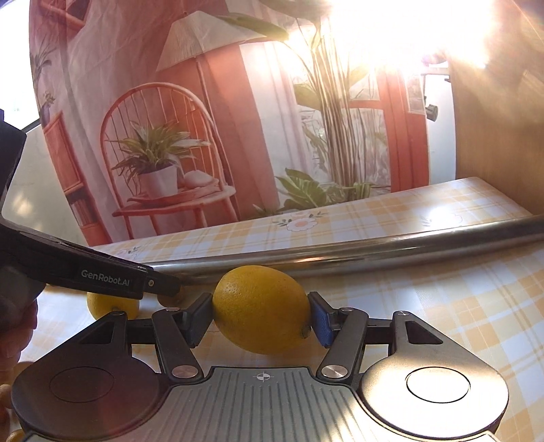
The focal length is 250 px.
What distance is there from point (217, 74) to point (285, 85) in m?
0.16

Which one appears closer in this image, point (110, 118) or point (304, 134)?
point (304, 134)

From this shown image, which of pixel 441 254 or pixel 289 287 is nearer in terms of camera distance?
pixel 289 287

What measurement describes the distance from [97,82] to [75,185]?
1.339 ft

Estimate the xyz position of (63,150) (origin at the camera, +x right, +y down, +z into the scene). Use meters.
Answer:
(-0.735, -0.329, 0.698)

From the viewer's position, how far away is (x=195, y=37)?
1.488 ft

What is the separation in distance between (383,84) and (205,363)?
58.4 cm

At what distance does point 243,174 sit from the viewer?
25.14 inches

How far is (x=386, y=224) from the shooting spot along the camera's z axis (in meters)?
0.27

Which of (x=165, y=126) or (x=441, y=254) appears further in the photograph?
(x=165, y=126)

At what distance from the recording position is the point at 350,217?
30.6 centimetres

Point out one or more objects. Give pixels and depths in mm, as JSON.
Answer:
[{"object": "worktop", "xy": [442, 306], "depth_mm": 150}, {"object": "lemon", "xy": [261, 309], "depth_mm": 120}]

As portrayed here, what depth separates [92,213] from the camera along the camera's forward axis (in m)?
0.82

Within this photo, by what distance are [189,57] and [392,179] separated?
564mm

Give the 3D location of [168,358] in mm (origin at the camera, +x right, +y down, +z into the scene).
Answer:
(-25, 33, 62)

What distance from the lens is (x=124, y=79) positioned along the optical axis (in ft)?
1.76

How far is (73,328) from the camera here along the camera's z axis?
0.23 m

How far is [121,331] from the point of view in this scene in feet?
0.24
